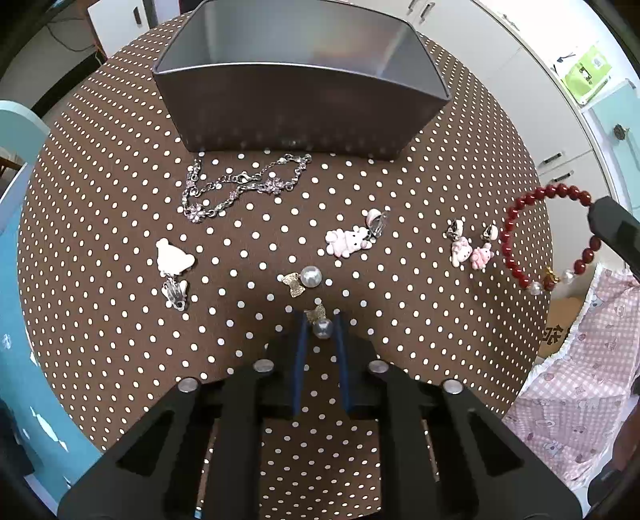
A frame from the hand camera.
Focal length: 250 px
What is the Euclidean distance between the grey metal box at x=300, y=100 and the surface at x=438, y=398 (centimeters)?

around 12.8 cm

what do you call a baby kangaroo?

a baby kangaroo is called a joey.

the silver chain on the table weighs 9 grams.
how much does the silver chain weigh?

it weighs 9 grams.

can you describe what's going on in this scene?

a round table with a brown polka dot cover holds a dark open box and a scattering of small jewelry pieces, including a silver chain and some pearl and charm earrings. black gripper jaws reach in from the bottom, and a string of red beads hangs from another dark gripper on the right. pale cabinets and a pink checked cloth are off to the right side.

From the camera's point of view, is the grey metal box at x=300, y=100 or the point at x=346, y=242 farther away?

the point at x=346, y=242

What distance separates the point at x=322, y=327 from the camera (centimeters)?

around 12.6 cm

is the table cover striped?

no, it's covered in polka dots.

